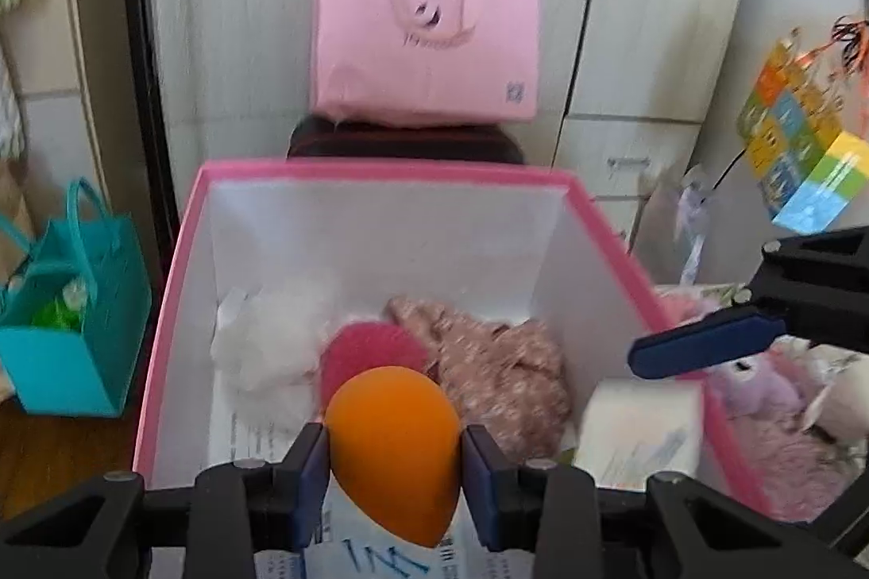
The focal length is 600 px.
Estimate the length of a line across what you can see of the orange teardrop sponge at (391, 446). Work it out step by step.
Physical size ~ 4.2 cm
Edge pixels: (389, 530), (394, 367)
Apparent size = sqrt((394 - 389)**2 + (530 - 367)**2) = 163 px
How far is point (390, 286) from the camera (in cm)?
34.5
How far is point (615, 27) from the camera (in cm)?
91.7
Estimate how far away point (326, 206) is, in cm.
30.8
